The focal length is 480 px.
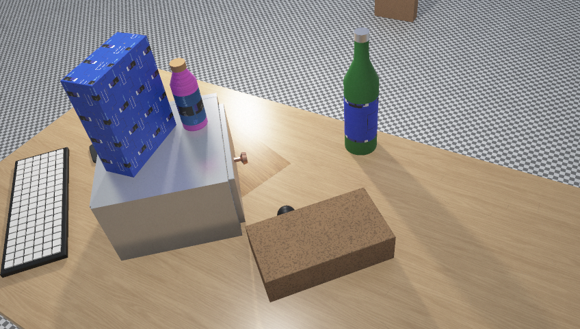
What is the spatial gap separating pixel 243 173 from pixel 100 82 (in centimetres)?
42.4

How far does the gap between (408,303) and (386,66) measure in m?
2.091

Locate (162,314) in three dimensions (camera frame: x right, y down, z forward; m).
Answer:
(-0.234, 0.275, 0.885)

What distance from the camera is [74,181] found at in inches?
45.77

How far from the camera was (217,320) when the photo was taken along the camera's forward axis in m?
0.865

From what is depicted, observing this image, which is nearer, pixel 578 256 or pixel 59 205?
pixel 578 256

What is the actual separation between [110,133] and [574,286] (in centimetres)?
85.6

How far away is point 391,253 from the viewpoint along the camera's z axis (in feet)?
2.979

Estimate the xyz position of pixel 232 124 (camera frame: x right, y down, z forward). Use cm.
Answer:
(-15.1, -10.5, 126.0)

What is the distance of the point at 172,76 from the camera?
922 mm

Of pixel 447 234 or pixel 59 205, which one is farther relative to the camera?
pixel 59 205

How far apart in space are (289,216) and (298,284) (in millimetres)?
132

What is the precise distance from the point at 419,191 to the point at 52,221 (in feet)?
2.633

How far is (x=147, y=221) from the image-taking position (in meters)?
0.916

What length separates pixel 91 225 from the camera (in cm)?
105.7

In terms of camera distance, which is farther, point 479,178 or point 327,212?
point 479,178

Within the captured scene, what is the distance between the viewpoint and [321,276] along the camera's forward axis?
88.0 cm

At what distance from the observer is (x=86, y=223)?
3.486ft

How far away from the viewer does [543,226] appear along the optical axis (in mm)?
942

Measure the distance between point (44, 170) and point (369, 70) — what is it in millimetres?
812

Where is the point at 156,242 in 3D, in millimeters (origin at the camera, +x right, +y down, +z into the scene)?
(-266, 157, 963)
